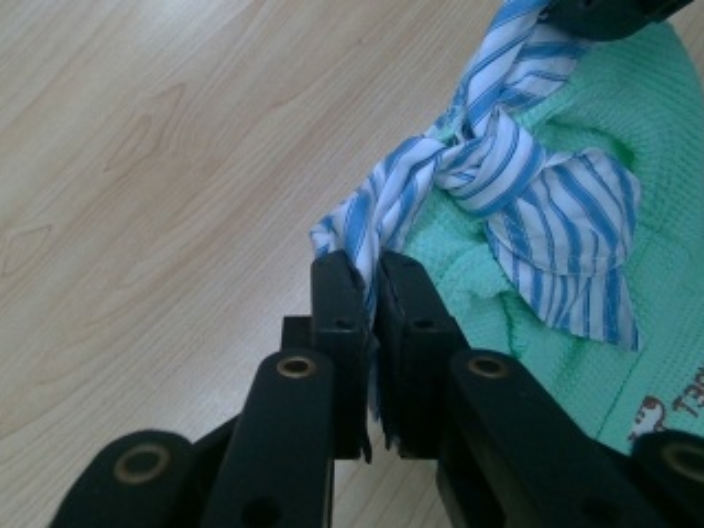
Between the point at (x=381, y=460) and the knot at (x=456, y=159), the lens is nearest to the knot at (x=456, y=159).
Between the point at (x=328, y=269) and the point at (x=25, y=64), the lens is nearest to the point at (x=328, y=269).
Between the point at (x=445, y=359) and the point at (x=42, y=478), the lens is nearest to the point at (x=445, y=359).
